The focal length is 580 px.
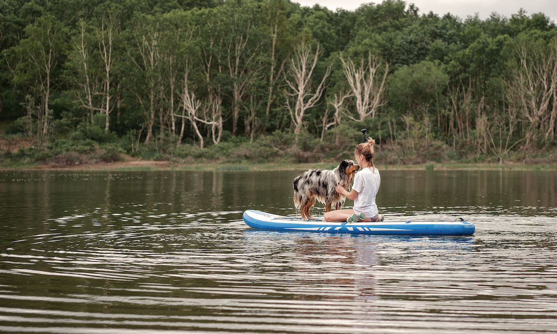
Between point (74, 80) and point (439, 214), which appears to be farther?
point (74, 80)

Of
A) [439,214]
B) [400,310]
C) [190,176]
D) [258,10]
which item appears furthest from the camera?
[258,10]

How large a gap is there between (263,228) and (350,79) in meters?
46.7

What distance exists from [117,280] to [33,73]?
2237 inches

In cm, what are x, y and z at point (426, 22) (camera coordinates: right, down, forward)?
(1712, -1680, 6738)

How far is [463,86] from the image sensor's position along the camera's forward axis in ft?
188

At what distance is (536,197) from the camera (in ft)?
65.5

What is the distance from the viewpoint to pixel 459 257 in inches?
352

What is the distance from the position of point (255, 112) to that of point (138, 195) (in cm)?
4078

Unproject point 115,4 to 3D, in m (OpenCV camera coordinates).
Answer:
(-18.51, -18.46, 66.00)

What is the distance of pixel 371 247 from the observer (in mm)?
9969

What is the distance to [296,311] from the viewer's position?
19.2ft

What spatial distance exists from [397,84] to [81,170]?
3092 centimetres

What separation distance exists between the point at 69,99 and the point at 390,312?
59285mm

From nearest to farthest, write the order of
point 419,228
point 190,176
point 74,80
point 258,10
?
point 419,228
point 190,176
point 74,80
point 258,10

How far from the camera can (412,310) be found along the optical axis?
583cm

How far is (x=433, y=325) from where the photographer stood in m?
5.33

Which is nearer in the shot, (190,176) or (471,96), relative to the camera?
(190,176)

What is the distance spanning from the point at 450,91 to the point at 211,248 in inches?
2138

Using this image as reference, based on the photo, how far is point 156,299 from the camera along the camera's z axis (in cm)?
637

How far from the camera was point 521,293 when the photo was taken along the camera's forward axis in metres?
6.57

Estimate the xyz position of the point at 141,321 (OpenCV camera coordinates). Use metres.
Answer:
(-1.30, 1.46, 5.50)

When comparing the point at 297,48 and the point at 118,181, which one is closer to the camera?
the point at 118,181
